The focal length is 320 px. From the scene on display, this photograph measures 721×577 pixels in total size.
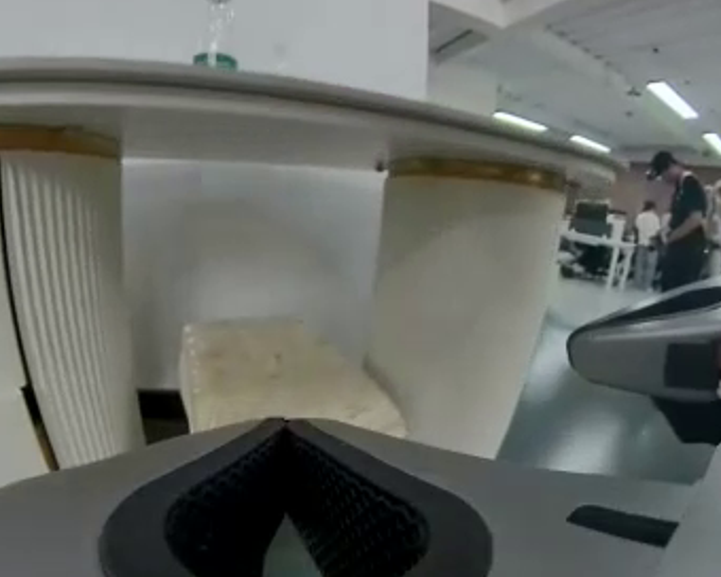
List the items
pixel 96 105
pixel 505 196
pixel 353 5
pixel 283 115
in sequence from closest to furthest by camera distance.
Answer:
1. pixel 96 105
2. pixel 283 115
3. pixel 505 196
4. pixel 353 5

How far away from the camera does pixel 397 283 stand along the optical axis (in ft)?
1.562

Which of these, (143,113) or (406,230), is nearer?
(143,113)

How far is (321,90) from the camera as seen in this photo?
197mm

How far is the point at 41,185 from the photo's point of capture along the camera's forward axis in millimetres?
176

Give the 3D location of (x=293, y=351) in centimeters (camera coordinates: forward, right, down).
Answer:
(50.1, -10.4, 10.2)

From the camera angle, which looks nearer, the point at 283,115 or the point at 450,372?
the point at 283,115

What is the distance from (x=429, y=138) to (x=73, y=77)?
274 mm

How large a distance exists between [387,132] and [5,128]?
309mm

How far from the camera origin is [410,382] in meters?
0.478

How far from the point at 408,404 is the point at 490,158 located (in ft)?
1.147

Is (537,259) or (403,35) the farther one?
(403,35)

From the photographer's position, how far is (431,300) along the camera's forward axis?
44.2cm

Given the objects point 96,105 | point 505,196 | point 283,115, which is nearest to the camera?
point 96,105

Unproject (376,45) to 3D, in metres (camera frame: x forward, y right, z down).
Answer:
(0.661, 0.067, -0.575)

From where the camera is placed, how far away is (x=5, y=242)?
156 millimetres

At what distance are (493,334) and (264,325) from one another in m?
0.388

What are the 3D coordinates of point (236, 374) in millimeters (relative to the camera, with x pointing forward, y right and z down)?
(409, -165, 121)

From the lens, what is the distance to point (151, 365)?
27.22 inches

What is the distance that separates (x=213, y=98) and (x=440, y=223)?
12.43 inches

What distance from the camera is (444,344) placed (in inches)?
17.55

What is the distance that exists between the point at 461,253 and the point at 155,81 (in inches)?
14.79

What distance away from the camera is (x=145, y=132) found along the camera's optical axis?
0.771 ft
